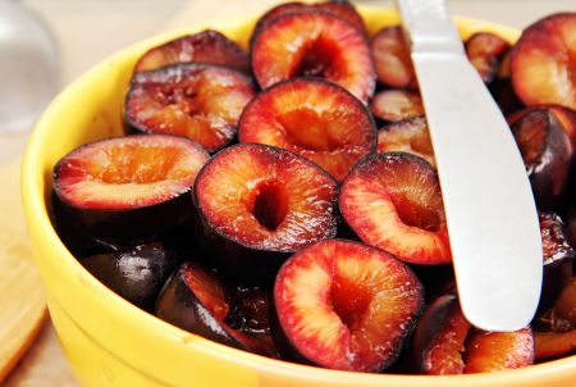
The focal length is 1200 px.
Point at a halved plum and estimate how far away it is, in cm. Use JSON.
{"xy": [129, 185], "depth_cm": 33.8}
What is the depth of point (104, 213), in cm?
32.6
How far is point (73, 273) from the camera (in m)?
0.308
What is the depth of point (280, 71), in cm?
39.1
